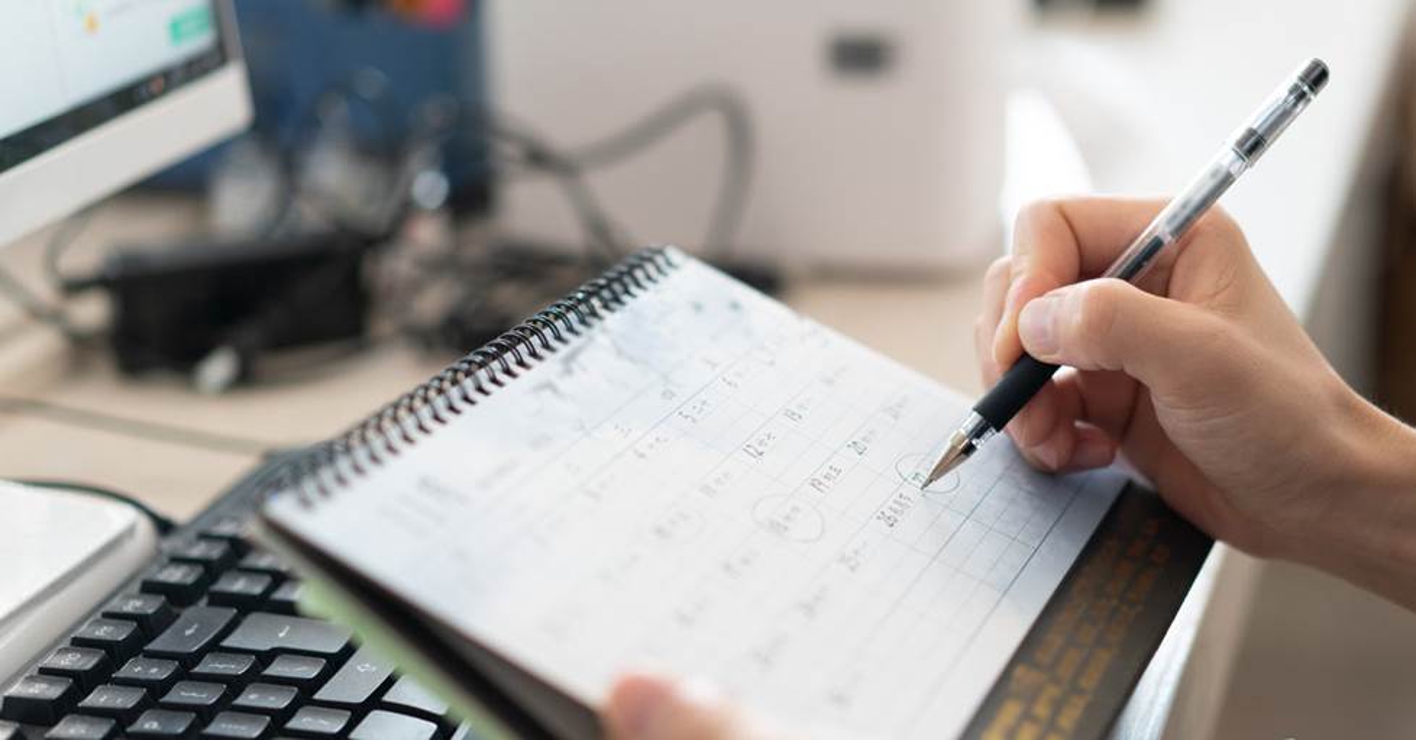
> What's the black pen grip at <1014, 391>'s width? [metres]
Close to 0.009 metres.
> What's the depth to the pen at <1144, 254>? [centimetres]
Estimated at 55.5 centimetres.
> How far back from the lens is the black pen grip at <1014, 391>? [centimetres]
Around 53.9 centimetres.
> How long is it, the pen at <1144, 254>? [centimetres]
14.8 centimetres or so.
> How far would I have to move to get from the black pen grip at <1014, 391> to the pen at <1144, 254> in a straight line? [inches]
Roughly 2.1 inches.
